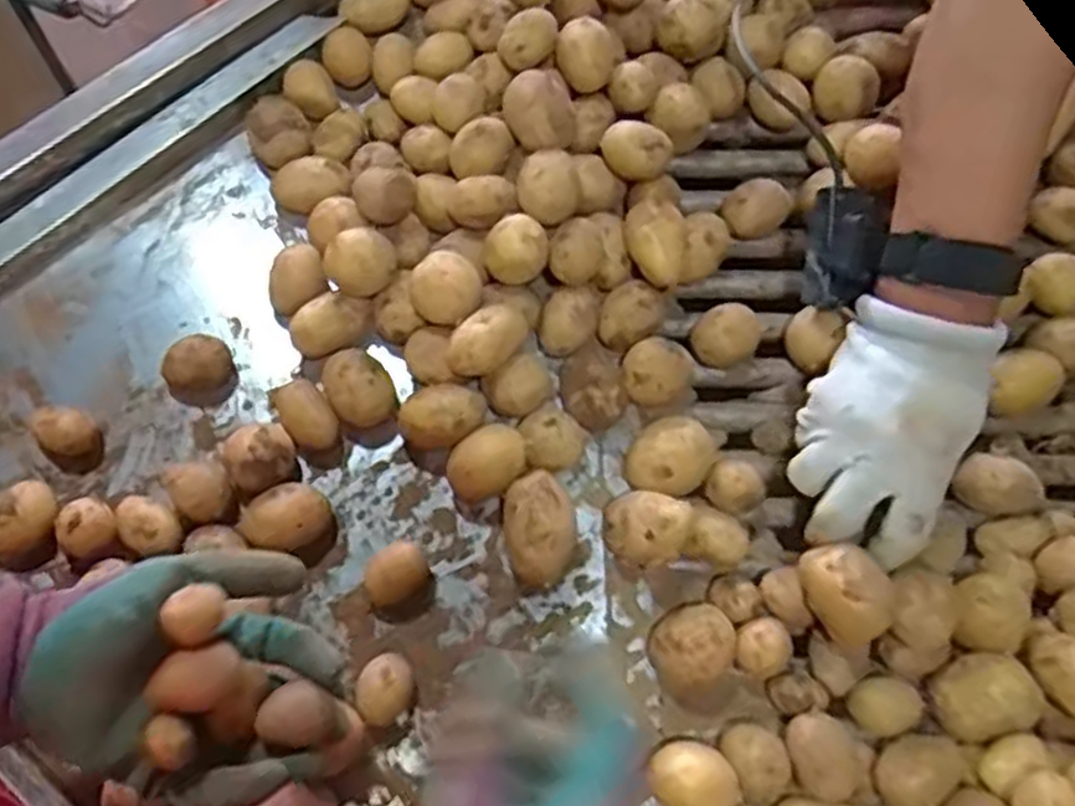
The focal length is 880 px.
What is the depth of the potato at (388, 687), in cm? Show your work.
Opposite edges: (384, 652), (384, 732)
True size ≈ 4.4 cm
Size in the image = 732 - 652 = 80 px
Depth = focal length * true size / size in the image = 880 * 4.4 / 80 = 48.4 cm
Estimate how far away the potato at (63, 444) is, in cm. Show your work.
Opposite edges: (34, 440), (105, 440)
True size ≈ 4.4 cm
Size in the image = 105 - 34 = 71 px
Depth = focal length * true size / size in the image = 880 * 4.4 / 71 = 54.5 cm
